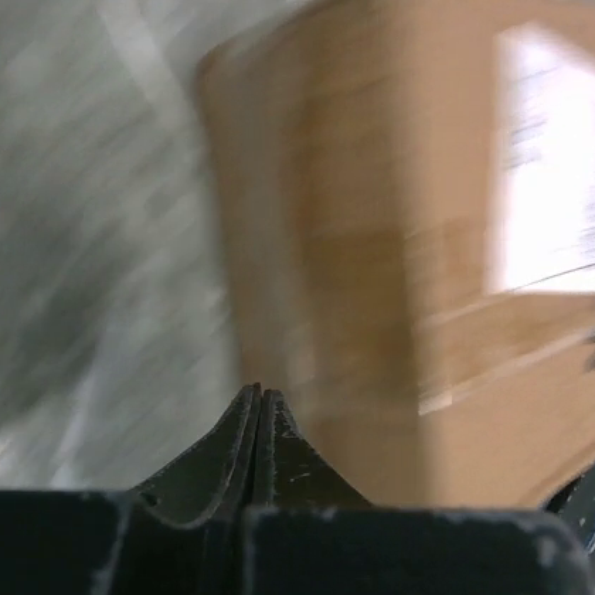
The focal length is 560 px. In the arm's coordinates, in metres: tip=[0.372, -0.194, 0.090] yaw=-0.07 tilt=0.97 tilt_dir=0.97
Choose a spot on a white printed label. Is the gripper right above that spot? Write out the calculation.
White printed label: pixel (594, 146)
Going straight down, the gripper lands at: (151, 366)
Gap right in the picture ~ 0.116 m
Gap up in the picture ~ 0.079 m
Picture right, in the arm's axes = (cos(yaw), sin(yaw)) = (cos(-0.07), sin(-0.07)) = (0.998, -0.070)
Picture up, in the arm's axes = (-sin(yaw), cos(yaw)) = (0.070, 0.998)
Move = gap right * picture right + gap up * picture up = 0.116 * (0.998, -0.070) + 0.079 * (0.070, 0.998) = (0.121, 0.071) m
Goal = tip + move = (0.372, -0.194) + (0.121, 0.071) = (0.493, -0.123) m
Length of the move = sqrt(0.121**2 + 0.071**2) = 0.140 m
Lined up (within 0.02 m)? 0.140 >= 0.02, so no
